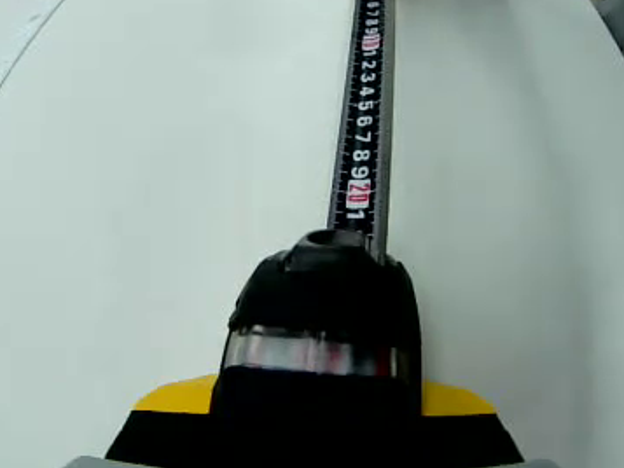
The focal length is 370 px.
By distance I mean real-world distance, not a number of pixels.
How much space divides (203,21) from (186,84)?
0.07 meters

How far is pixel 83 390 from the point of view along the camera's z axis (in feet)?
0.49

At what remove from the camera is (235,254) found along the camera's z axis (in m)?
0.17

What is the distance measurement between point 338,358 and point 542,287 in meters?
0.12

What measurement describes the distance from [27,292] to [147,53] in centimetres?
18.5

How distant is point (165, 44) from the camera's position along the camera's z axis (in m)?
0.23

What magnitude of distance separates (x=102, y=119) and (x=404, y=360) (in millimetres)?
234

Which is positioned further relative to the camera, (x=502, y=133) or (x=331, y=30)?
(x=331, y=30)

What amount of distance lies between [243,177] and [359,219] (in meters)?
0.06

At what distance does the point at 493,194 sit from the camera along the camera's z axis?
0.535 ft

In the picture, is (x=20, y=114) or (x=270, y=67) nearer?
(x=270, y=67)

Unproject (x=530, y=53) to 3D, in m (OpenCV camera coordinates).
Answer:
(0.147, -0.121, 0.196)

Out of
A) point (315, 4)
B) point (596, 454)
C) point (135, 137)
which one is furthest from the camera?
point (315, 4)

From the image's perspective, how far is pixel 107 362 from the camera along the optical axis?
6.01 inches

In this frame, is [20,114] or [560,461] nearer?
[560,461]

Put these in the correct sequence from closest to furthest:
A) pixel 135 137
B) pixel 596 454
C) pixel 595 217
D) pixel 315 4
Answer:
pixel 596 454 → pixel 595 217 → pixel 135 137 → pixel 315 4

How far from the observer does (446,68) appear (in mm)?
195

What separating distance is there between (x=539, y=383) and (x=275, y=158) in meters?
0.17

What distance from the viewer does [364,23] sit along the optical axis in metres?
0.20

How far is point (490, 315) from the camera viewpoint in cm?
14.4

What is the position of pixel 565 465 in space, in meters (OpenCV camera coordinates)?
(0.112, 0.107, 0.112)

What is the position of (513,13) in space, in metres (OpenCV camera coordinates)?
(0.151, -0.167, 0.213)

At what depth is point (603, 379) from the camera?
0.404ft
